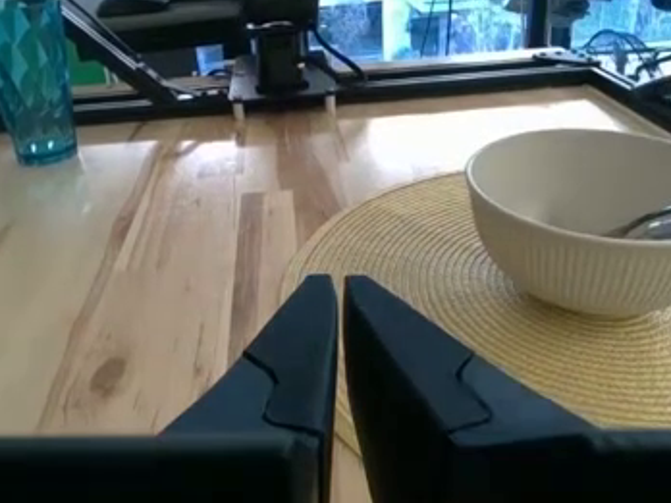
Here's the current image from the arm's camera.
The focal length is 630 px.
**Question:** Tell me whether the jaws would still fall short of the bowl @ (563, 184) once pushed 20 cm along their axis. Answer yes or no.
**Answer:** Yes

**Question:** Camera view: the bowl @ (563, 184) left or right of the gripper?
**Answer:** Right

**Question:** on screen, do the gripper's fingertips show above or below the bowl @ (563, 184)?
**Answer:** Below

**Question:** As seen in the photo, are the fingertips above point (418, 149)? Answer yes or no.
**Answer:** No

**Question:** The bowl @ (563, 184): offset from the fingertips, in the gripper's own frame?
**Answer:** 17.5 cm to the right / 8.4 cm down / 29.5 cm forward

